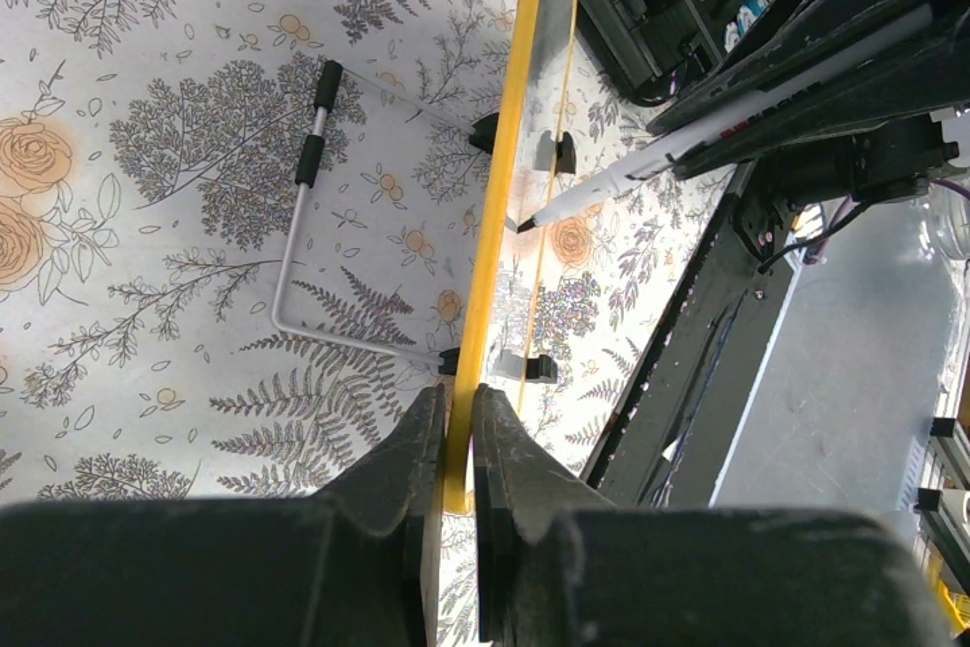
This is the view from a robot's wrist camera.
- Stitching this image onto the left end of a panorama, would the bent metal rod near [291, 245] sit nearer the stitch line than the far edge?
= no
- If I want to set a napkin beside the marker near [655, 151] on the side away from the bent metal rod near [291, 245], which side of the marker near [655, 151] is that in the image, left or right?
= right
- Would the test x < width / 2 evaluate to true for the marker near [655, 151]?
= no
